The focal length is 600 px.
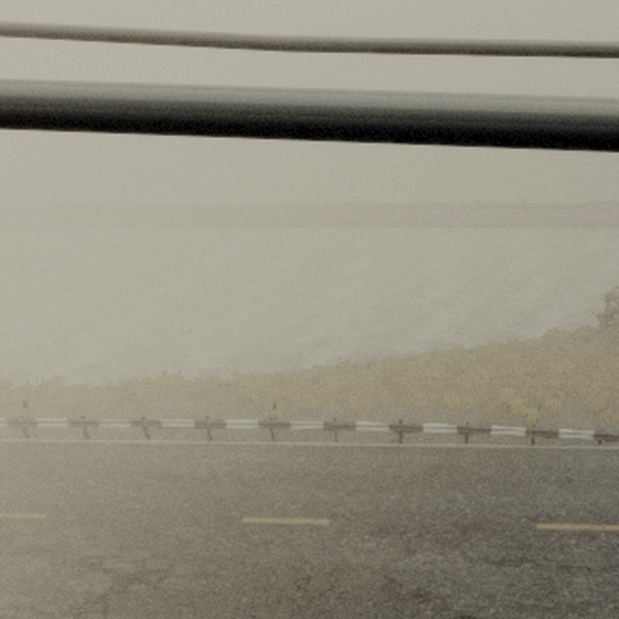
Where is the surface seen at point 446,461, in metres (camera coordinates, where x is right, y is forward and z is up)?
(4.03, 16.90, -4.44)

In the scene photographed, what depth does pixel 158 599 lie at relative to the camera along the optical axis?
532 inches

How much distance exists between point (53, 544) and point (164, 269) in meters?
26.6

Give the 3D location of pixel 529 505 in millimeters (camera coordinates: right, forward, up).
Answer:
(5710, 14696, -5063)

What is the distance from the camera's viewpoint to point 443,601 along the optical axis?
12365mm

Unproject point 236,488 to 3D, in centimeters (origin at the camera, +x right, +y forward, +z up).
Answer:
(-191, 1679, -493)

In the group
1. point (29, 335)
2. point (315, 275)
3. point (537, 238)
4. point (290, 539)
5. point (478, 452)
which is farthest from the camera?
point (537, 238)

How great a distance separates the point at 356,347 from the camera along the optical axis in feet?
86.2

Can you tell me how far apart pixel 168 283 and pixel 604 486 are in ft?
93.9

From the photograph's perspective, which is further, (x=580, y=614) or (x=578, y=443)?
(x=578, y=443)

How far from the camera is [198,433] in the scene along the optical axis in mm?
20162

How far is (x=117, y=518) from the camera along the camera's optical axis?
16.2 metres

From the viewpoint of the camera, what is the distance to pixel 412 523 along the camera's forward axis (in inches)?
575

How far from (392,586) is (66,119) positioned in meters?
13.7

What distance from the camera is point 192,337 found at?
95.9 feet

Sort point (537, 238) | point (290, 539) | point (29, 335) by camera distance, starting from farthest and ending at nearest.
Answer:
point (537, 238), point (29, 335), point (290, 539)

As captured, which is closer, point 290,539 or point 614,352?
point 290,539

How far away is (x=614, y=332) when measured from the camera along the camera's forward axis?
78.8 ft

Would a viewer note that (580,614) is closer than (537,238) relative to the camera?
Yes
